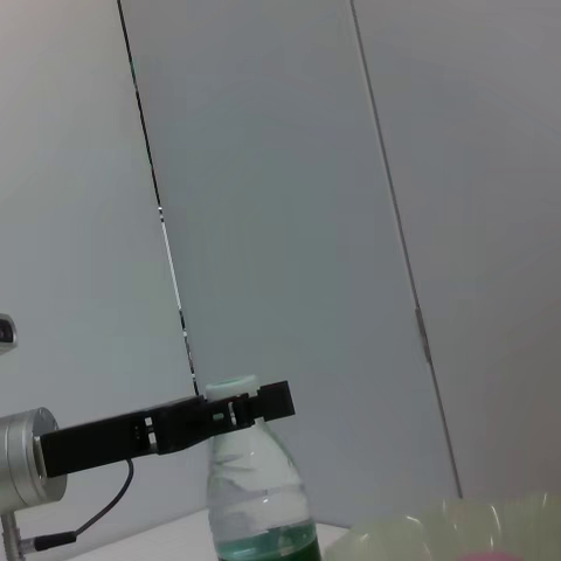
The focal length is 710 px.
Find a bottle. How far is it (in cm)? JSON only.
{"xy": [258, 503], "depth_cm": 40.6}
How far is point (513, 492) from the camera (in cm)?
57.1
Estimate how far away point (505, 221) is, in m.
0.544
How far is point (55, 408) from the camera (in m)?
0.859
